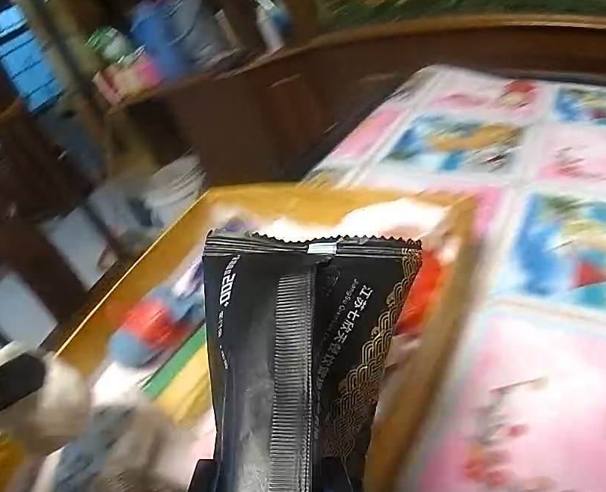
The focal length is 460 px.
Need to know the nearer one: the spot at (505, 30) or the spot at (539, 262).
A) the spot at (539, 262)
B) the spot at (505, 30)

A)

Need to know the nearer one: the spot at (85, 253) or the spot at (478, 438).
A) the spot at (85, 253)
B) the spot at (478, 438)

B)

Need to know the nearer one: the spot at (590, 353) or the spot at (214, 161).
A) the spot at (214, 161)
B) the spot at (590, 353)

B)

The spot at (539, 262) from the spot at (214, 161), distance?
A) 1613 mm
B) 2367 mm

A)

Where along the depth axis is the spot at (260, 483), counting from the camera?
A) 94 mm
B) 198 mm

A)

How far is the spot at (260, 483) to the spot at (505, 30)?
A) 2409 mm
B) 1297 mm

B)

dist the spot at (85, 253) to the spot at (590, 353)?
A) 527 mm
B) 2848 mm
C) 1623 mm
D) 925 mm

B)

